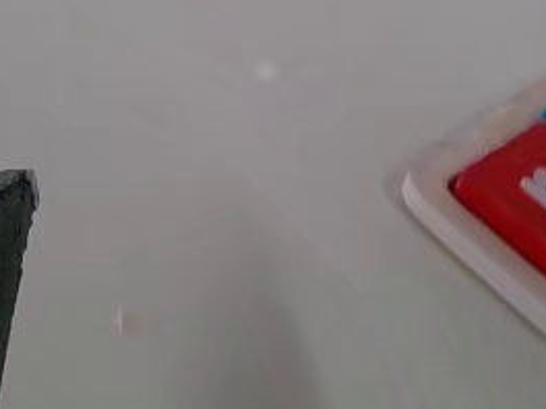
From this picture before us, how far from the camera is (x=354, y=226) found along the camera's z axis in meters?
0.172

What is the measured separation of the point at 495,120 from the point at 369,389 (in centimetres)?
8.0

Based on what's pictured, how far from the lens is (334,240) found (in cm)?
16.9

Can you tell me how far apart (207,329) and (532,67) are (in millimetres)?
115

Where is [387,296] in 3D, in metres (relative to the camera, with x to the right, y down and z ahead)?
(0.022, 0.018, 0.162)

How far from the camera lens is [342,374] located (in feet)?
0.491

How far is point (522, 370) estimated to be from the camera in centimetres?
15.5

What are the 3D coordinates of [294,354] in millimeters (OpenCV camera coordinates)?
(4, 27, 151)

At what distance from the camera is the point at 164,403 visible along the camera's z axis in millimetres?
140

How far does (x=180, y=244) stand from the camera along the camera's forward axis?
0.536 feet

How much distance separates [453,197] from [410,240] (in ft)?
0.051

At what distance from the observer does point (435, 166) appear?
0.600 feet

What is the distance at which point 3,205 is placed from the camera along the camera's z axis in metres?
0.092

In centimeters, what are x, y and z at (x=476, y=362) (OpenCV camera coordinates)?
(3.8, 2.9, 15.6)

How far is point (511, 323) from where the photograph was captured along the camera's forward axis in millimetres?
162
